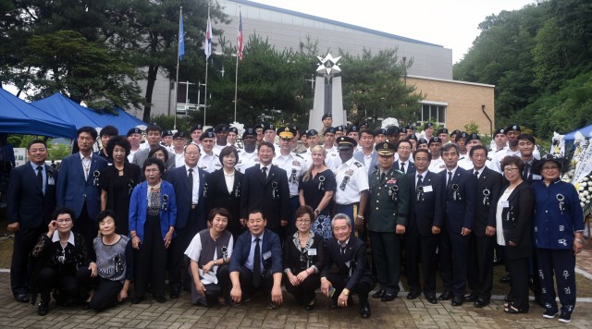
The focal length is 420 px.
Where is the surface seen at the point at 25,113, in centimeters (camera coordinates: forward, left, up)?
(793, 510, 97)

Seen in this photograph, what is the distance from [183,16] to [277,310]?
20825mm

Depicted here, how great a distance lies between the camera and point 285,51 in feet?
70.7

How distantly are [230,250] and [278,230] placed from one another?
0.80 metres

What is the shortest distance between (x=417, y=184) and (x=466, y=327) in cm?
173

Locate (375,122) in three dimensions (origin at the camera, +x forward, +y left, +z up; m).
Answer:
(22.73, -4.27, 2.27)

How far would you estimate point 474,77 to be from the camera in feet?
157

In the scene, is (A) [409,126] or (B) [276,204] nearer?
(B) [276,204]

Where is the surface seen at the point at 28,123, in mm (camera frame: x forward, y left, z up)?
(7730, 4920, 756)

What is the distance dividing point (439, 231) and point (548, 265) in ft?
3.85

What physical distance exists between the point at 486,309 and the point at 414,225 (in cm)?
121

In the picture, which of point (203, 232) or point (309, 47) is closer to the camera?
point (203, 232)

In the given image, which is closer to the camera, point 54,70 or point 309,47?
point 54,70

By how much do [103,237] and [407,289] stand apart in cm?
388

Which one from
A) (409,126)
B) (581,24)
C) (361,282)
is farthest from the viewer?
(581,24)

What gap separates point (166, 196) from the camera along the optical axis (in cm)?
510

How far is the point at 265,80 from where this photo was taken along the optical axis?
1906 centimetres

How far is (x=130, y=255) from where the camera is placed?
16.4ft

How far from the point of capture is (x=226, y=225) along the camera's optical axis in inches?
195

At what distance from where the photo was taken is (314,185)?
554 centimetres

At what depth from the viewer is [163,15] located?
21.7 meters

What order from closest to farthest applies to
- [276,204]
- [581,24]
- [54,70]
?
[276,204], [54,70], [581,24]

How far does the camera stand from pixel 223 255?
495 cm
